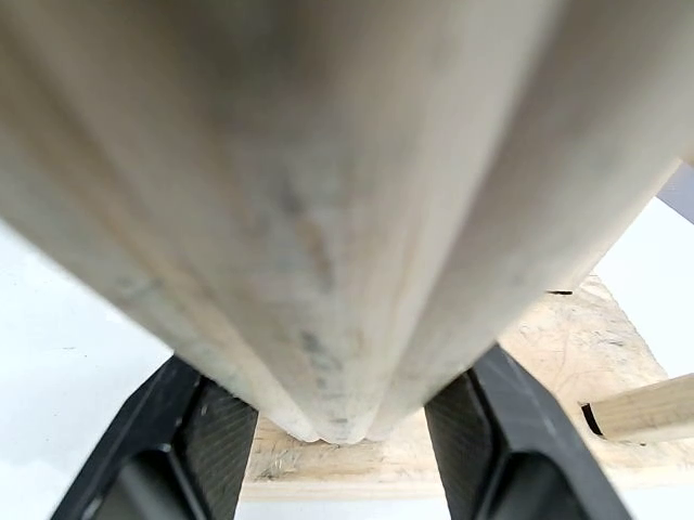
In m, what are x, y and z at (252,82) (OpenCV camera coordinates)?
(-0.008, -0.017, 0.028)

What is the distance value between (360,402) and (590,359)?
6.53 inches

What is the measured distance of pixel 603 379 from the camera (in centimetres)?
16.7

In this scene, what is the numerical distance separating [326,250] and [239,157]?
1.4cm

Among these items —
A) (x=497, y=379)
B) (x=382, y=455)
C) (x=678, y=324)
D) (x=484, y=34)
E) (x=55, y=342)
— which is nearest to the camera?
(x=484, y=34)

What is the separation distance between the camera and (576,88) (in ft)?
0.10

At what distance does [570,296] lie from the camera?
0.20 metres

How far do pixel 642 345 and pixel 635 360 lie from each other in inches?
0.68

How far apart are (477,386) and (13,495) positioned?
0.17 meters

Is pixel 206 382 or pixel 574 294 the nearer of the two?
pixel 206 382

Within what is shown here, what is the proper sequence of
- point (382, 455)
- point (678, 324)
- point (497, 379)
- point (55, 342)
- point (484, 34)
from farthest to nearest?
point (678, 324)
point (55, 342)
point (382, 455)
point (497, 379)
point (484, 34)

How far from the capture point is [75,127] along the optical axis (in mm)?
32

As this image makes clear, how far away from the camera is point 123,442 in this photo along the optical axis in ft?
0.18

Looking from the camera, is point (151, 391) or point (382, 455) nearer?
point (151, 391)

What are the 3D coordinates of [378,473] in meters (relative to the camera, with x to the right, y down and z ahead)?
(0.012, 0.065, 0.112)

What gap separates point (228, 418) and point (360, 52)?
0.07 metres

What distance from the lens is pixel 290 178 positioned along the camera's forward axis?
3.3cm

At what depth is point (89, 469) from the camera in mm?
55

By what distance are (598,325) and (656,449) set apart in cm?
6.6

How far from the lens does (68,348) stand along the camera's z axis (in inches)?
6.35

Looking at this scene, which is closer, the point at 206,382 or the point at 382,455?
the point at 206,382

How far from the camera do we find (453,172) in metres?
0.03

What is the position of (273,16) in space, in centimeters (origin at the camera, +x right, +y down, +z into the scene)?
(-0.5, -2.0, 2.4)
